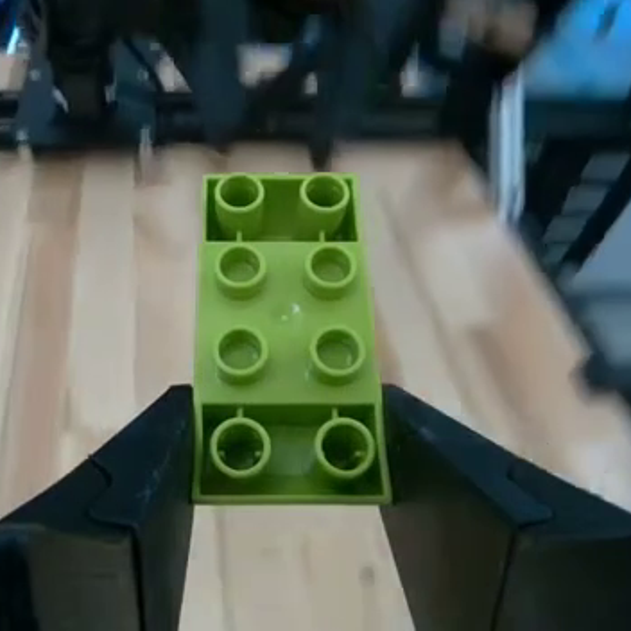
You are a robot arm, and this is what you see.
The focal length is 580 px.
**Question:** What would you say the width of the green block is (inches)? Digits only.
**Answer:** 1.2

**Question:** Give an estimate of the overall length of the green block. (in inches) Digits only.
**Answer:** 2.4

